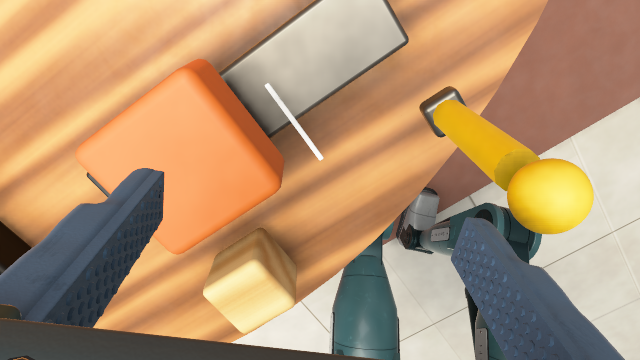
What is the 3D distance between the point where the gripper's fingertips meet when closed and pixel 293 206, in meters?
0.226

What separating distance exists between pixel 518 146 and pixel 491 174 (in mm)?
16

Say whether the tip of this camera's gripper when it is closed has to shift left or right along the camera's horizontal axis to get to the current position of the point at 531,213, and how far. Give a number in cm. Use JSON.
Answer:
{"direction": "right", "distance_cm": 7.5}

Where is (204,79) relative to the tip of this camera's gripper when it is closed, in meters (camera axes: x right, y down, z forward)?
(-0.063, -0.070, 0.073)

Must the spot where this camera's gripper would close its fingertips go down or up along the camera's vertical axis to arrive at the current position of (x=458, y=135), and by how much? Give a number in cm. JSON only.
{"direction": "up", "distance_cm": 3.7}

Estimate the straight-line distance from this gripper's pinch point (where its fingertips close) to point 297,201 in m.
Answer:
0.223

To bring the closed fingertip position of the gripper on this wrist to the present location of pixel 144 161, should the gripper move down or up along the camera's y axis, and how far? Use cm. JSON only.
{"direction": "up", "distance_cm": 2.5}

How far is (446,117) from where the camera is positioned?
232 millimetres

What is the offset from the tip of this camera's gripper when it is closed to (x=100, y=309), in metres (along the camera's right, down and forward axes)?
(-0.054, 0.018, -0.050)

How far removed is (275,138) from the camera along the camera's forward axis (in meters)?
0.349

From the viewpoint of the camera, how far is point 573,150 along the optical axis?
1.207m

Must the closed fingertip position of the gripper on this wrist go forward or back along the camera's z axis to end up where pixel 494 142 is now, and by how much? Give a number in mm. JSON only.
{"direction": "forward", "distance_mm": 27}

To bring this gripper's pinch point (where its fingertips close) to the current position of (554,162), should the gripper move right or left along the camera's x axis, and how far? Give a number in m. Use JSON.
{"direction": "right", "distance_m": 0.083}

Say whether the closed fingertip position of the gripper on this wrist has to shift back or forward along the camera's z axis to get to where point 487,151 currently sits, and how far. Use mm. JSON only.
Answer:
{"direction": "forward", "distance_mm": 27}

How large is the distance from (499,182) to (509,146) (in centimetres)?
1.6

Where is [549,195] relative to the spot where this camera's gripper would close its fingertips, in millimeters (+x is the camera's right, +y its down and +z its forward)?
(78, -9, -16)

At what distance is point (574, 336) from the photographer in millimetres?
98

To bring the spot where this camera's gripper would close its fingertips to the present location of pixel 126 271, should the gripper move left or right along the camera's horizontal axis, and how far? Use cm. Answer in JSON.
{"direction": "left", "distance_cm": 5.4}

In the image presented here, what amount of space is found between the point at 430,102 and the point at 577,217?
0.433ft

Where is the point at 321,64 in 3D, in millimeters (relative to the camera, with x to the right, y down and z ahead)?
(1, -81, 286)
